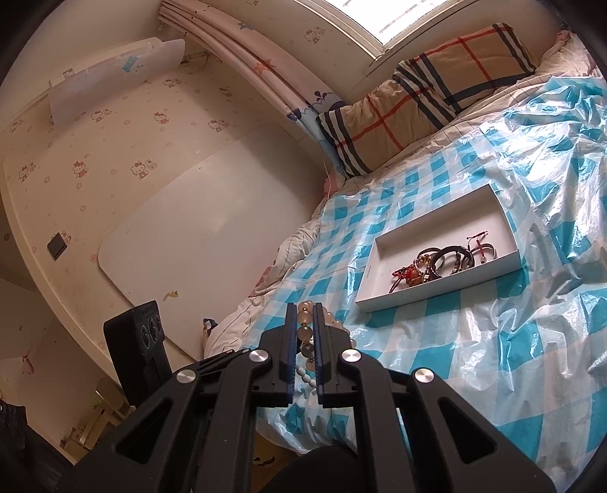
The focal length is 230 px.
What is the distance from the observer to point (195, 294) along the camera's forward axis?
2.789 feet

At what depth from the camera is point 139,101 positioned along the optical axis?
2.888ft

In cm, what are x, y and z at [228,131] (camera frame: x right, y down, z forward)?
(-44.4, -71.2, 116.8)

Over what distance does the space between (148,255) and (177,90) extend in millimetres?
1085

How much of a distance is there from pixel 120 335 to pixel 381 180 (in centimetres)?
100.2

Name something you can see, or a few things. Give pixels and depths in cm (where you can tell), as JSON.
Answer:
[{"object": "tray", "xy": [383, 299], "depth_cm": 36.7}, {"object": "bead bracelet", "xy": [305, 326]}, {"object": "white board", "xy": [197, 234], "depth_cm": 92.3}]

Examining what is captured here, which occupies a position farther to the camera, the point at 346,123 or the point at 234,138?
the point at 234,138

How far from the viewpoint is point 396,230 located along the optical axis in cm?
47.9

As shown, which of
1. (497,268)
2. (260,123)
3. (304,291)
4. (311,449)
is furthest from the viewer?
(260,123)

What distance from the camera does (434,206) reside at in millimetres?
476

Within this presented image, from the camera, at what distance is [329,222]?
0.964m

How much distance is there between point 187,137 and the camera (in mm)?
1015

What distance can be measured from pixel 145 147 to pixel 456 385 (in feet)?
4.414

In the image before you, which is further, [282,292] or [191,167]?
[191,167]

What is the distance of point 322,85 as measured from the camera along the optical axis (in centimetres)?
103.3

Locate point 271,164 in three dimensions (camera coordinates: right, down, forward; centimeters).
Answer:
(-19.4, -51.4, 126.3)

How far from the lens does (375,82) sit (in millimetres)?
917

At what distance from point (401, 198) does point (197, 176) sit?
2.964ft
